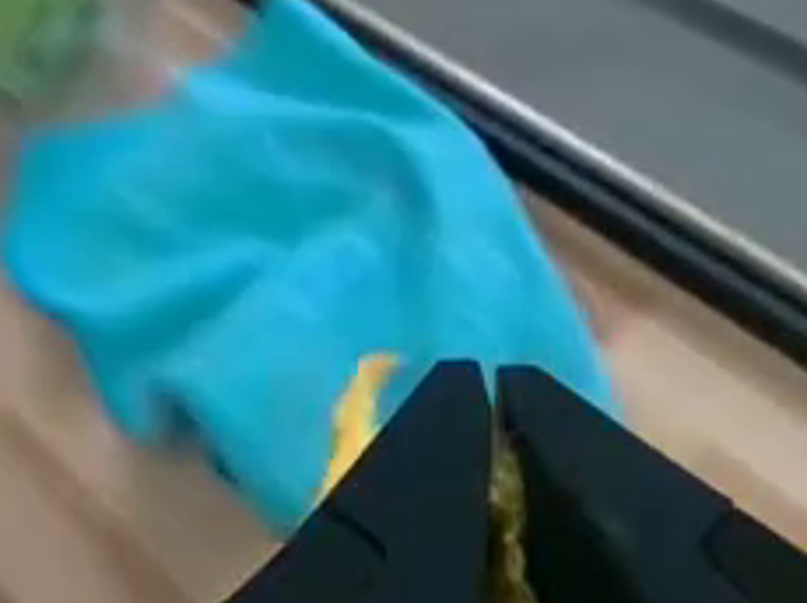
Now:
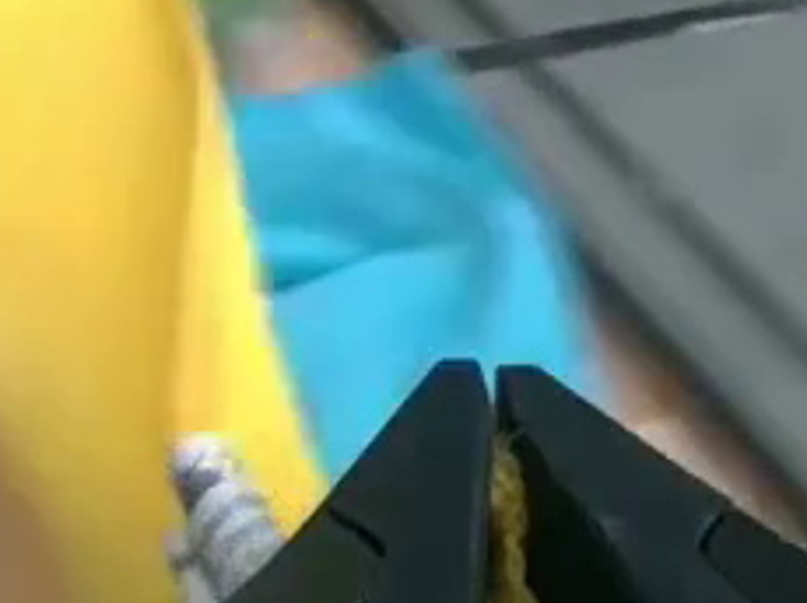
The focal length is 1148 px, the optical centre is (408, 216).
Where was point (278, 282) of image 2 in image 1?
[210, 305]
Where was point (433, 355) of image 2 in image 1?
[387, 331]
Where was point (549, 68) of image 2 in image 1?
out of view
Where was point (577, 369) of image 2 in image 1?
[550, 285]
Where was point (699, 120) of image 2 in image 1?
out of view
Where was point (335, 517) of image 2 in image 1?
on the gripper
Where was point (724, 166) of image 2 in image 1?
out of view
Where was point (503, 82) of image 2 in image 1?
out of view
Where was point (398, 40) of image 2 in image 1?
out of view
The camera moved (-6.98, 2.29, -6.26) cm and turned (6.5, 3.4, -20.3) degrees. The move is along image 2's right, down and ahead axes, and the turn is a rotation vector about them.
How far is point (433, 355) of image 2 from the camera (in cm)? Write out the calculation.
Same point in image 1: (387, 331)
Lens distortion: small
Without the rotation = (387, 331) rotated by (-6.5, -3.4, 20.3) degrees = (256, 436)
Shift in x = 256 − 433 = -177 px
Pixels from centre = 256 − 408 = -152 px
Depth = (focal length × move right − pixels from centre × move ahead) ÷ shift = (1148 × (-6.98) − (-152) × (-6.26)) ÷ (-177) = (-8013.04 − 951.52) ÷ (-177) = -8964.56 ÷ (-177) = 50.6 cm
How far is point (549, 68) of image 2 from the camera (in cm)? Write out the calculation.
Same point in image 1: out of view, so can't triangulate
Depth by eye ≈ 238.1 cm
